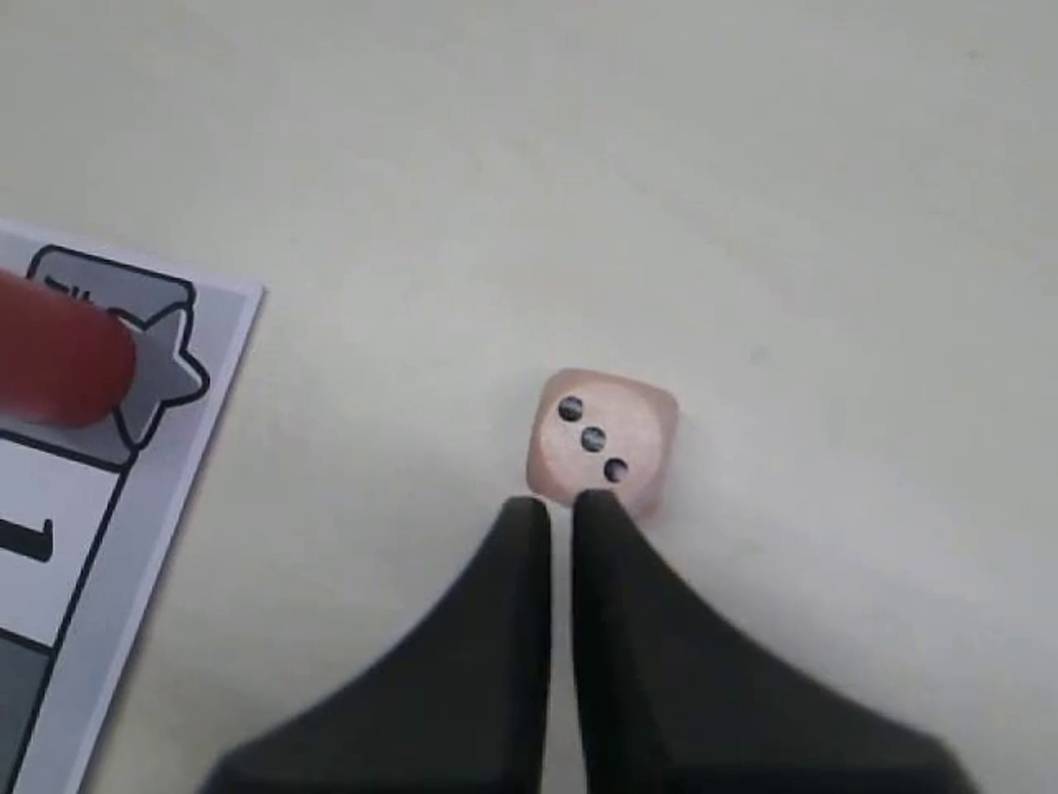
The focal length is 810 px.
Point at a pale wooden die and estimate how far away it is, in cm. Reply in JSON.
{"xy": [604, 429], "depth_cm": 17.5}
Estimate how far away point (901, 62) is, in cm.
21.3
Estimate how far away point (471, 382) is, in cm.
20.6
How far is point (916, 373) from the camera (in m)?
0.197
